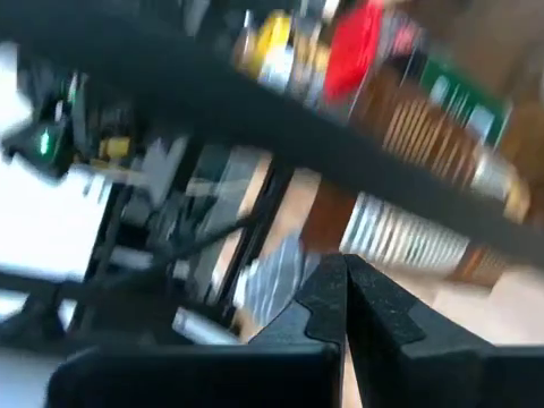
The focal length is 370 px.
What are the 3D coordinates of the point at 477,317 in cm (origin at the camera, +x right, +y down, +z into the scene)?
(17.8, 9.9, 29.9)

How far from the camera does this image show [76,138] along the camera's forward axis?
1.488 feet

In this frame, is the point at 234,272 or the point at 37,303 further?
the point at 234,272

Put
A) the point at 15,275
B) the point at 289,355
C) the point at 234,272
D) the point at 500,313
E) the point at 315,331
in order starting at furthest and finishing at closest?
the point at 234,272
the point at 15,275
the point at 500,313
the point at 315,331
the point at 289,355

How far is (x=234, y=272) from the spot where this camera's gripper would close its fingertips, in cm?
65.2

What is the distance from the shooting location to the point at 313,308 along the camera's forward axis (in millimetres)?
70

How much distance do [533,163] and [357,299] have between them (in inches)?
12.03

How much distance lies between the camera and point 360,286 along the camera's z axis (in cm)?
8.0

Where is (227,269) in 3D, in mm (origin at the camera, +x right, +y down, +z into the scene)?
(-91, 137, 782)

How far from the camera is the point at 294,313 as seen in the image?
68mm

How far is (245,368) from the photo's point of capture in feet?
0.11

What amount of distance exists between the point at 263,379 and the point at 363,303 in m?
0.05

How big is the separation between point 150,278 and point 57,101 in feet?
1.14

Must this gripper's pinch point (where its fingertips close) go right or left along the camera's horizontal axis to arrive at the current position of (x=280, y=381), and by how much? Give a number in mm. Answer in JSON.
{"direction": "left", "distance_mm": 21}

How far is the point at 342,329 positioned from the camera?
6.3 cm

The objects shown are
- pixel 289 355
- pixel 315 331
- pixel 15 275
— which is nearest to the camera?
pixel 289 355

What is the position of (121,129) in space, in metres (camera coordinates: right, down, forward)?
(-0.180, -0.090, 0.465)

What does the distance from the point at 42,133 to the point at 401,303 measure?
0.50 meters

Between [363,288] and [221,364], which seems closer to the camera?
[221,364]

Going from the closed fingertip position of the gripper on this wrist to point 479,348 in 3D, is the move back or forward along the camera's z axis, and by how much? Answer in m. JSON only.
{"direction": "back", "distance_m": 0.073}

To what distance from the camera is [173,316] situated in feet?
2.31

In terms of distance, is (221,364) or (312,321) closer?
(221,364)

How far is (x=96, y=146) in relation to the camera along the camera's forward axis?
1.514 ft

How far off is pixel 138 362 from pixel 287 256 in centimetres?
50.8

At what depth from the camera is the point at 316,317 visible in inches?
2.60

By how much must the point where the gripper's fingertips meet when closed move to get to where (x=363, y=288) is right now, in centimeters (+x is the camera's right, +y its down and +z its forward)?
(-0.2, 0.0, -2.8)

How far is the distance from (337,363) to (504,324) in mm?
315
